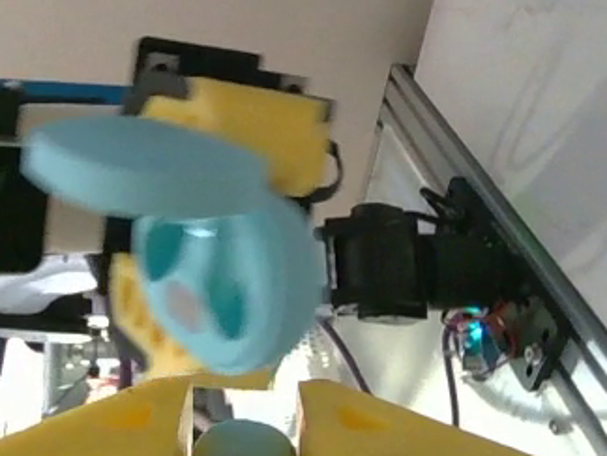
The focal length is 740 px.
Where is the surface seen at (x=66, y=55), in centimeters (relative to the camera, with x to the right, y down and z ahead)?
(-25.5, -18.5, 76.0)

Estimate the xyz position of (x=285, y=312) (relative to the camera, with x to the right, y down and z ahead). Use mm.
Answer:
(-4, 16, 143)

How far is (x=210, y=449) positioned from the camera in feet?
0.29

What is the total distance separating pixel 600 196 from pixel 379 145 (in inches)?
16.14

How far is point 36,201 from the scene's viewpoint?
0.22 m

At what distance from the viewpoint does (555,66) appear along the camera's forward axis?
1.796 ft

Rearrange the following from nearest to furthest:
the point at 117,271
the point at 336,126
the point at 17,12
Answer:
the point at 117,271
the point at 17,12
the point at 336,126

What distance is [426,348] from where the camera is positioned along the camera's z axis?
76.6 cm

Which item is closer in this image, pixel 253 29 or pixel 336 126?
pixel 253 29

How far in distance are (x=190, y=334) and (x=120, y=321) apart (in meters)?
0.05

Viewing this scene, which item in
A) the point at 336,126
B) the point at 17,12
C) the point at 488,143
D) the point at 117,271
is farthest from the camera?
the point at 336,126

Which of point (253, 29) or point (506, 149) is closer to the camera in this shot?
point (506, 149)

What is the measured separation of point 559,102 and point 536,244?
0.11m

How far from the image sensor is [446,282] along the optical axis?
23.00 inches

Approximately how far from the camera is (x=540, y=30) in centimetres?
56.5

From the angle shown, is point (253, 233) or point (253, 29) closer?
point (253, 233)

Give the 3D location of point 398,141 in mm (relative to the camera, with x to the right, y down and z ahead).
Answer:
(105, -97, 830)

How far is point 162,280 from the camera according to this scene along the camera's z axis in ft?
0.57

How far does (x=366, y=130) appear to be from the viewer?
89.3 cm

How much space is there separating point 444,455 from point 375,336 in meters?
0.84

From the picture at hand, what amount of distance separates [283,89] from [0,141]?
0.09 meters

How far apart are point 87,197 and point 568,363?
48.2cm

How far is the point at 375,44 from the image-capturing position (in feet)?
2.71
